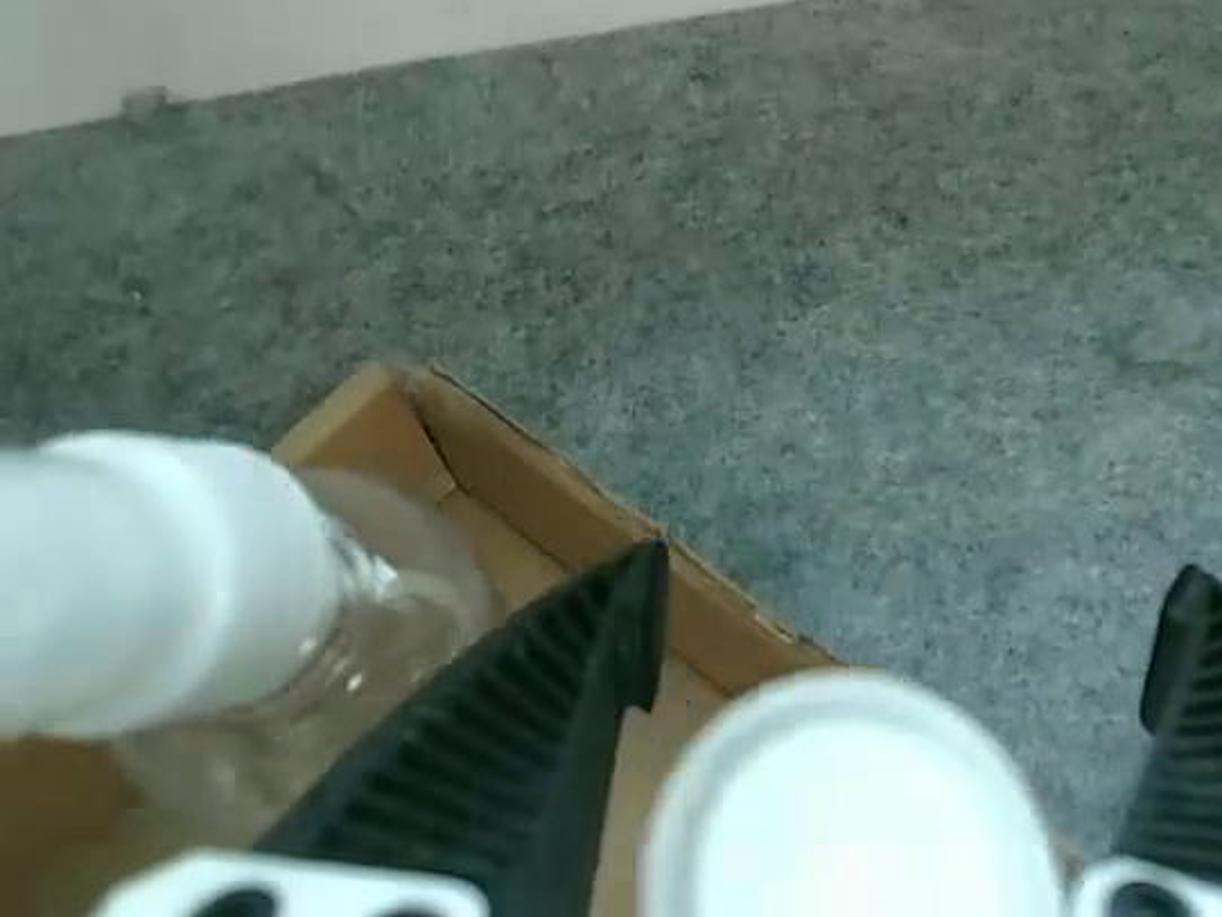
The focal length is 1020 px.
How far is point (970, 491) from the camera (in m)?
0.21
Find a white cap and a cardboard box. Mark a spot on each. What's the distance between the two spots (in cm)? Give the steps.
White cap: pixel (168, 565), depth ≈ 7.3 cm
Cardboard box: pixel (409, 430), depth ≈ 19.2 cm
Difference in the image plane ≈ 2.3 cm
Depth difference = 19.2 − 7.3 = 11.9 cm
Straight-line distance = √(difference in the image plane² + depth difference²) = √(2.3² + 11.9²) = 12.1 cm
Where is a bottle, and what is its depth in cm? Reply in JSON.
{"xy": [217, 613], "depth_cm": 7.7}
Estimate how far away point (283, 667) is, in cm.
9.1
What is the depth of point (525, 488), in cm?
18.4
